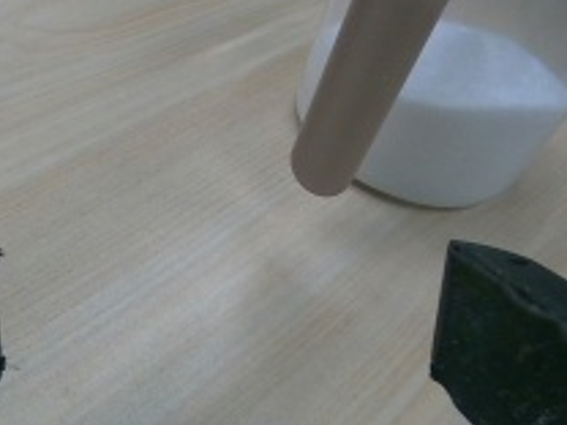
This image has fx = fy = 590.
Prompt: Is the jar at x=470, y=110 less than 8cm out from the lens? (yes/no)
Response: no

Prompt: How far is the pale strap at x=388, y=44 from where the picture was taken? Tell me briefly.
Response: Around 13.1cm.

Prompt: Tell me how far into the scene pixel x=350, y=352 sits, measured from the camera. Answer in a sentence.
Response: It's roughly 15.7cm from the lens.

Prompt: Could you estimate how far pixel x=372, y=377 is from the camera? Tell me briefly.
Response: Close to 15.4cm.

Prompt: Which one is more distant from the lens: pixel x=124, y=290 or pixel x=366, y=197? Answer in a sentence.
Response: Pixel x=366, y=197 is deeper.

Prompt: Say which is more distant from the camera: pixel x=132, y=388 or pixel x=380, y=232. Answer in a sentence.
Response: The more distant is pixel x=380, y=232.

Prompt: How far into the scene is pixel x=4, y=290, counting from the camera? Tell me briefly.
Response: 14.1cm from the camera.

